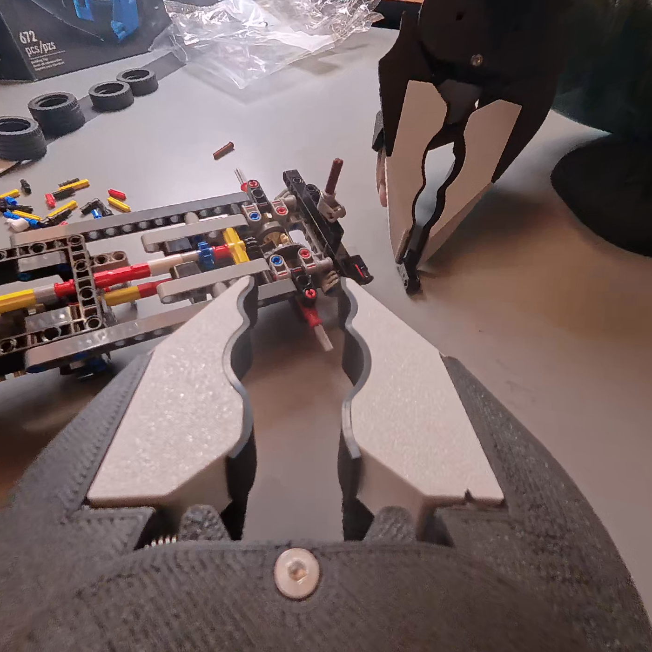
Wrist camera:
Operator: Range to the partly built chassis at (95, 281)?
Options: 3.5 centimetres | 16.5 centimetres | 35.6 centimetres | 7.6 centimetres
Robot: 16.5 centimetres
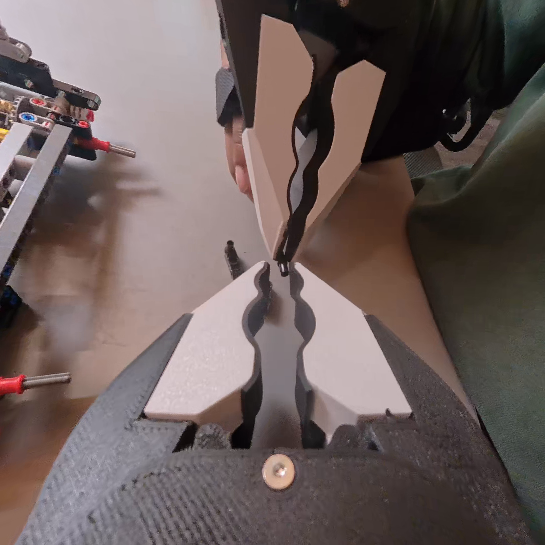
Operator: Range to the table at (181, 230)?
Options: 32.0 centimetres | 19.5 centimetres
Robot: 19.5 centimetres
